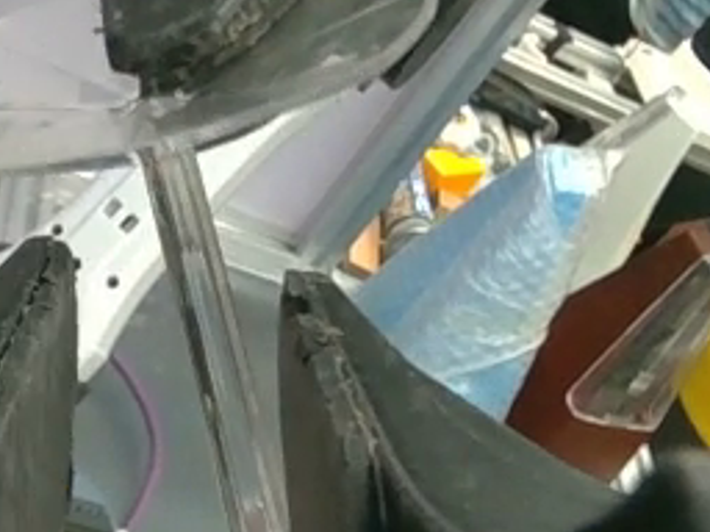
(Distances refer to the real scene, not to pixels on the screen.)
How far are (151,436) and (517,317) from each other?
0.801 feet

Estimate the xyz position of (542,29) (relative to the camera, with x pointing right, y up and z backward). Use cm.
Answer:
(21.6, 28.0, -142.2)

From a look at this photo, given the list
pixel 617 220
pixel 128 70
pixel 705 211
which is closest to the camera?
pixel 128 70

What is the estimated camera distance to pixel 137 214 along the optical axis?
1.761 ft

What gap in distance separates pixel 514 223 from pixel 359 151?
14.7 cm

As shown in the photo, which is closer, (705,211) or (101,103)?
(101,103)

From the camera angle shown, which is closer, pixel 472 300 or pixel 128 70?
pixel 128 70

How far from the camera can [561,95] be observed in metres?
1.341

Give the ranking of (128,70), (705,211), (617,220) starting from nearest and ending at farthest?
(128,70) < (617,220) < (705,211)

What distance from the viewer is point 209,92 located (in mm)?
125

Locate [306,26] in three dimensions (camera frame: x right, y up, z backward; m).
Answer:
(-0.006, 0.026, -0.129)

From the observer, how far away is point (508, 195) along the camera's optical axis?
0.772 metres

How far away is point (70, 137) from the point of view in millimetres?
125

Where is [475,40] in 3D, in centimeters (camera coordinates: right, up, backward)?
(7.6, 14.7, -78.1)

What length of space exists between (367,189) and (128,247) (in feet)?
1.149

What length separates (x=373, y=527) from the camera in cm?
7.3

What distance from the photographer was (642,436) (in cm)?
88.8

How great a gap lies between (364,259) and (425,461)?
0.843m

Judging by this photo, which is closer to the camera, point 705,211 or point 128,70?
point 128,70

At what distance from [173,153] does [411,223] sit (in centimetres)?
83.8

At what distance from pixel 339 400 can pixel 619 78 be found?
55.46 inches

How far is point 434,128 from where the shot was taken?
832 millimetres

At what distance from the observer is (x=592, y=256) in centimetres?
97.1
